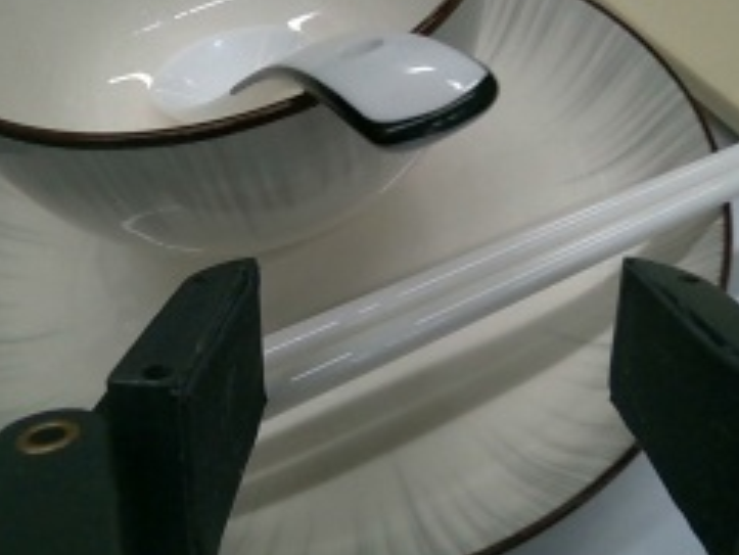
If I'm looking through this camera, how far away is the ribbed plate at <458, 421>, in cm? Somewhere near 13.9 centimeters.
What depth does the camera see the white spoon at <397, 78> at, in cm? Its depth is about 7.9 centimeters.
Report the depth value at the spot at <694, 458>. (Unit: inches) It's 3.1 inches away.
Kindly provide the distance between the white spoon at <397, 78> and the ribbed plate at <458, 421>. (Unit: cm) That's roughly 8.2 centimeters.
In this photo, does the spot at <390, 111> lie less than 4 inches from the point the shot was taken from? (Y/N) Y.
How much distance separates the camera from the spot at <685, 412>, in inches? About 3.1 inches.
